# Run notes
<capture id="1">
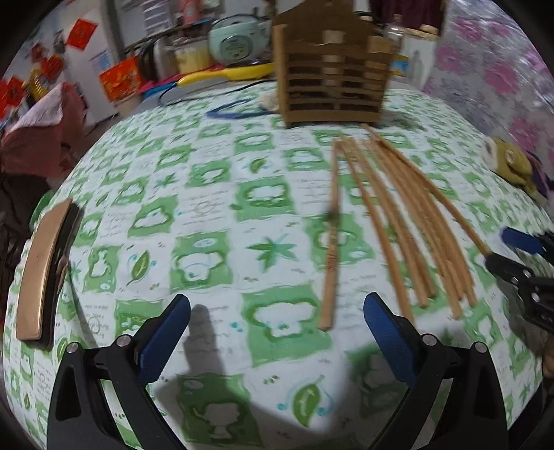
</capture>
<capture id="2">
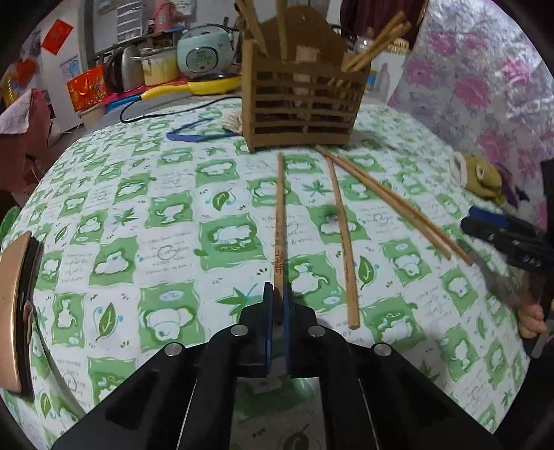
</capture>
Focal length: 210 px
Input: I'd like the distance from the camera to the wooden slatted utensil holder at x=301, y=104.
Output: ~21.2 cm
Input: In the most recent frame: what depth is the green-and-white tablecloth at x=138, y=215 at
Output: ~16.0 cm
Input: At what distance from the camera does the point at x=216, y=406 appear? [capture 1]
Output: ~8.1 cm
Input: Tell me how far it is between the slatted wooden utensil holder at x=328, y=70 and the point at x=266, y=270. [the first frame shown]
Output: ~23.4 cm
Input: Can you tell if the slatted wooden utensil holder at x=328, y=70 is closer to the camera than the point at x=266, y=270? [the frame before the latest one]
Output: no
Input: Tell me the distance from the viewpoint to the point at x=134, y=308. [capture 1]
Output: ~11.2 cm
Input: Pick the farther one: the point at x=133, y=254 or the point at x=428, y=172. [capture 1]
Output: the point at x=428, y=172
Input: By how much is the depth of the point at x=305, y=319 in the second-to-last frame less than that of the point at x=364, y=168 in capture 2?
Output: 13.2 cm
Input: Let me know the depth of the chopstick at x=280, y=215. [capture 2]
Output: ~17.6 cm
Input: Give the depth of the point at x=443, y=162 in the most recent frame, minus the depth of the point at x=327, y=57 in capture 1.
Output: 14.5 cm
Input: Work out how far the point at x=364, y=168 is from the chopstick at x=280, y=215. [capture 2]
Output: ~14.2 cm
